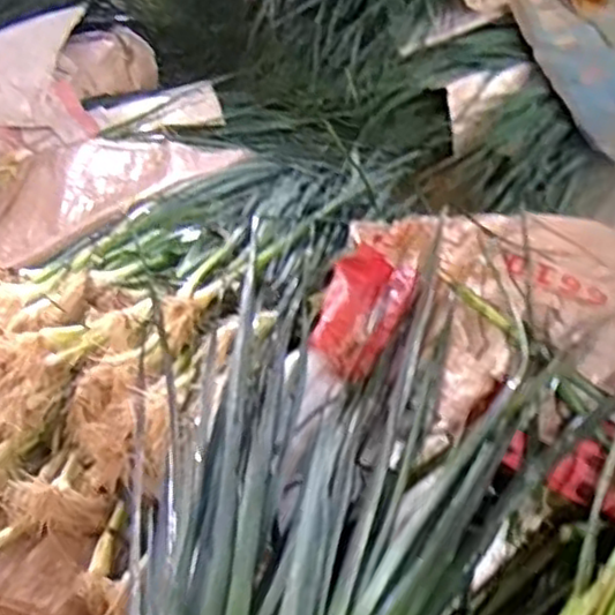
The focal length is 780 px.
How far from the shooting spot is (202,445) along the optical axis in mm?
641

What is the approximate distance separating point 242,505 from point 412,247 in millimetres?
408

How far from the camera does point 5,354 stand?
802 millimetres

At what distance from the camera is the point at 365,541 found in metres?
0.581

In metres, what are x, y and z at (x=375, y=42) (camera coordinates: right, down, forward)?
(0.124, -0.499, 1.467)

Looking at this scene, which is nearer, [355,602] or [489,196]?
[355,602]

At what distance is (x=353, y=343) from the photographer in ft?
2.473

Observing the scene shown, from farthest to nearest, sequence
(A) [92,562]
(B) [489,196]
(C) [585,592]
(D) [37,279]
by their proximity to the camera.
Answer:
(B) [489,196] > (D) [37,279] > (A) [92,562] > (C) [585,592]

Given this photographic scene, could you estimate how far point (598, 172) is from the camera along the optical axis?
5.159 ft

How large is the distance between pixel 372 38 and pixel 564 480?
98.5 centimetres

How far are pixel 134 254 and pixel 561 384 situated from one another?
1.583 feet

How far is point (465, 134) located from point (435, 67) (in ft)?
0.472

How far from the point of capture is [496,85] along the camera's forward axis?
1.569 m

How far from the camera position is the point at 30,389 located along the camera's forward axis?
80.2 cm

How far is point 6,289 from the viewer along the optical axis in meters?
0.887

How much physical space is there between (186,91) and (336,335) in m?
0.835

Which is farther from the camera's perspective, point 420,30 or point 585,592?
point 420,30

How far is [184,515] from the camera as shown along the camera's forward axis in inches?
23.23

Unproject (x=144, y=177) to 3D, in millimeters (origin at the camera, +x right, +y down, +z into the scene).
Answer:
(-262, -211, 1221)

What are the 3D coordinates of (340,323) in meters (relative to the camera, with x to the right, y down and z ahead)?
(0.028, 0.013, 0.762)

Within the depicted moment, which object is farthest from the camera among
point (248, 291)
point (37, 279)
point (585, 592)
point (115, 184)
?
point (115, 184)

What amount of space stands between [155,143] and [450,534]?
2.994ft

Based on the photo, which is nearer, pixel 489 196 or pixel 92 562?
pixel 92 562
